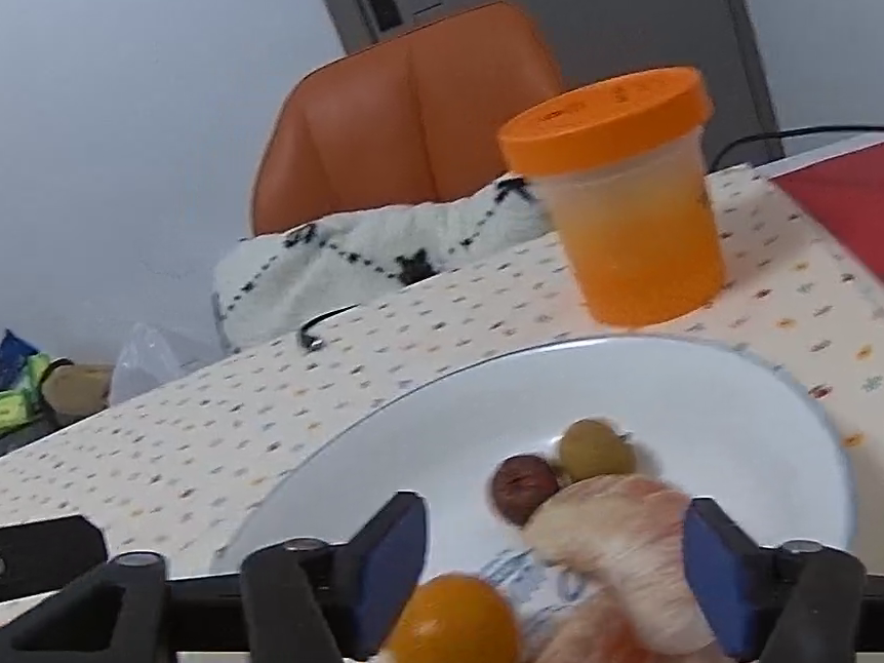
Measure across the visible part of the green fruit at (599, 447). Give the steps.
True size ≈ 2.6 cm
Edge pixels: (555, 455), (630, 443)
Size in the image = √((630 − 555)² + (455 − 443)²) = 76 px
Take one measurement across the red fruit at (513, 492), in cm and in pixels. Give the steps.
True size ≈ 2.5 cm
Edge pixels: (495, 512), (547, 458)
Size in the image = √((547 − 495)² + (512 − 458)²) = 75 px
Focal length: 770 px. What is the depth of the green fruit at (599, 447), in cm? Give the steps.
Distance = focal length × true size ÷ size in the image = 770 × 2.6 ÷ 76 = 26.3 cm
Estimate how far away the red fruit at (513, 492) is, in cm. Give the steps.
Distance = focal length × true size ÷ size in the image = 770 × 2.5 ÷ 75 = 25.7 cm
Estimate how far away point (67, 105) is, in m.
1.519
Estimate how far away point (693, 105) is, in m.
0.334
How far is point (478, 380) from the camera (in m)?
0.306
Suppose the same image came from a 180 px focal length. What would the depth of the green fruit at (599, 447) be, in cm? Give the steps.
Distance = focal length × true size ÷ size in the image = 180 × 2.6 ÷ 76 = 6.2 cm
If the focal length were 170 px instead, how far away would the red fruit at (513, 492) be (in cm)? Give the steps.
Distance = focal length × true size ÷ size in the image = 170 × 2.5 ÷ 75 = 5.7 cm
